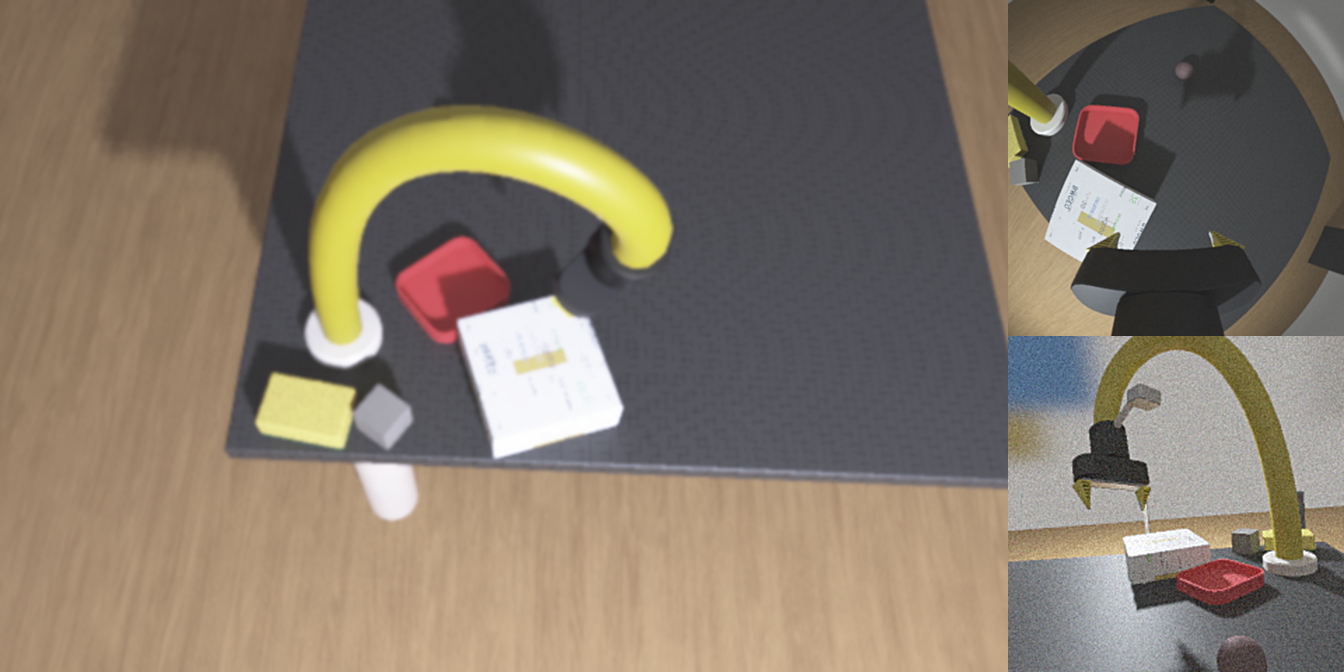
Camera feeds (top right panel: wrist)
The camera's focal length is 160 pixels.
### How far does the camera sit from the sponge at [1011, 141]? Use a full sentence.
From where the picture was taken, the sponge at [1011, 141] is about 7.2 inches away.

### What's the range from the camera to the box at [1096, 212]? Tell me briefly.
The box at [1096, 212] is at a depth of 8.4 inches.

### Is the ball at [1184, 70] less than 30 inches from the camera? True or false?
true

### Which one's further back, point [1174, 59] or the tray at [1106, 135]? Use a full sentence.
When point [1174, 59] and the tray at [1106, 135] are compared by camera distance, the farther is point [1174, 59].

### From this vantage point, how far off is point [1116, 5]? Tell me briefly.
The depth at point [1116, 5] is 36.9 inches.

